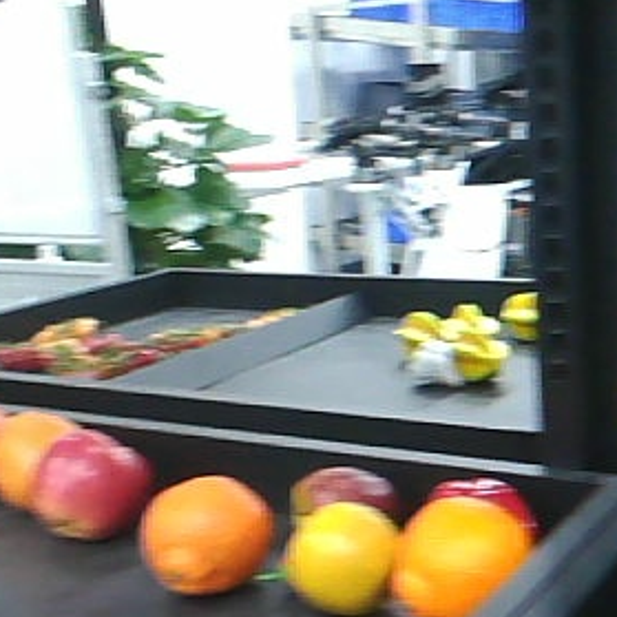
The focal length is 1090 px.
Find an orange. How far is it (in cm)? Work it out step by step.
Position in the image: (204, 527)
Edge pixels: (140, 535), (273, 535)
Size in the image = 273 - 140 = 133 px
True size ≈ 9.9 cm
Depth = focal length * true size / size in the image = 1090 * 9.9 / 133 = 81.1 cm
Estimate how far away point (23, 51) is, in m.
1.89
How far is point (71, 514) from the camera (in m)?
0.94
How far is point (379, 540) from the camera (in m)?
0.78
